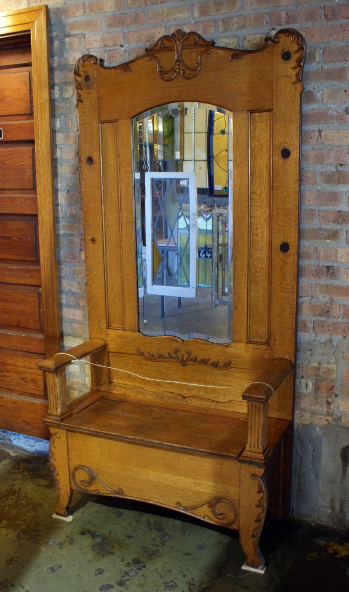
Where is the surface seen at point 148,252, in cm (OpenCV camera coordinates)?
(-12, -21, 274)

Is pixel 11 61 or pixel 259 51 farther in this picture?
pixel 11 61

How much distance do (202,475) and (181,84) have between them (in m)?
1.70

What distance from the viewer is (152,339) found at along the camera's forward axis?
2.76 metres

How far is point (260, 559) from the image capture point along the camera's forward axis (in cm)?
231

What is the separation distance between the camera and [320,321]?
2463 millimetres

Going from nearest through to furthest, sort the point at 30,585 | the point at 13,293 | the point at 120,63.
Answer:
the point at 30,585 < the point at 120,63 < the point at 13,293

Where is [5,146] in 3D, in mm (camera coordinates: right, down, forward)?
(-950, -840, 3170)

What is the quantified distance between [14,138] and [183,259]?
1.24 m

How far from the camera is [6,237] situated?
3.25 metres

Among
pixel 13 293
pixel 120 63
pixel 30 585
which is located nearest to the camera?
pixel 30 585

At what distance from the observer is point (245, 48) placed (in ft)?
7.94

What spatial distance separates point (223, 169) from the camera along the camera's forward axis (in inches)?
98.1

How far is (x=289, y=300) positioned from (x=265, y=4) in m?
1.24

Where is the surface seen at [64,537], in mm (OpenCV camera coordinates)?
(-501, 1096, 2558)

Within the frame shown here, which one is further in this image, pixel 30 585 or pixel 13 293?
pixel 13 293

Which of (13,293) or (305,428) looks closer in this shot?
(305,428)

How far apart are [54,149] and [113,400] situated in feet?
4.41

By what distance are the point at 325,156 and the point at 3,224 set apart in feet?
6.09

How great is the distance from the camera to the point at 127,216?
2.74 metres

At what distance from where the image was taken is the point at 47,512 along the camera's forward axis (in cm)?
276

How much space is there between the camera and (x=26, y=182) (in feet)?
10.2

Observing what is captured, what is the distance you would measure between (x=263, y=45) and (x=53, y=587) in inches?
93.7
